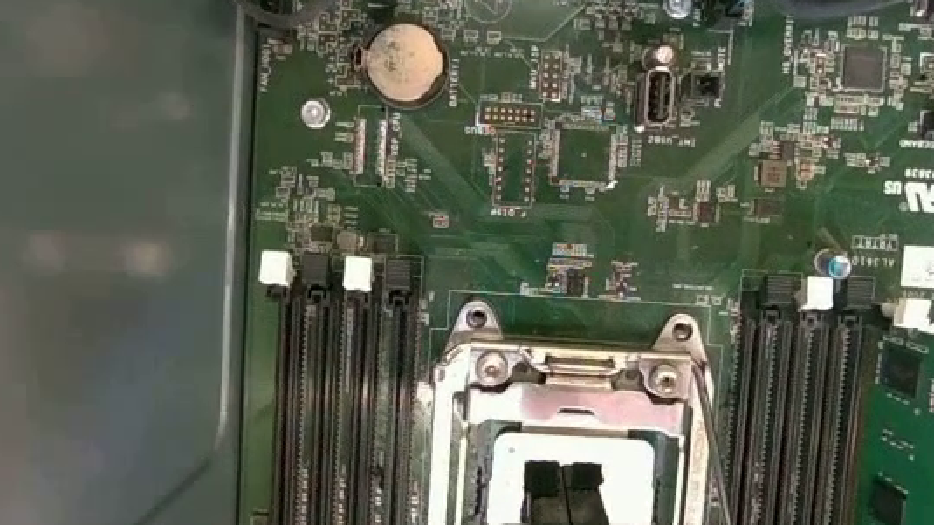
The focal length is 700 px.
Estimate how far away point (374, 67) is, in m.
0.179
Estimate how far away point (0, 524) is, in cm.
10.3
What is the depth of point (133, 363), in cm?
13.7
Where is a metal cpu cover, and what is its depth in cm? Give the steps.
Pixel: (500, 386)
Opposite edges: (432, 426), (705, 440)
Apparent span = √((705 − 432)² + (440 − 426)²) = 273 px
Physical span ≈ 7.5 cm
Depth = focal length × physical span ÷ apparent span = 700 × 7.5 ÷ 273 = 19.2 cm
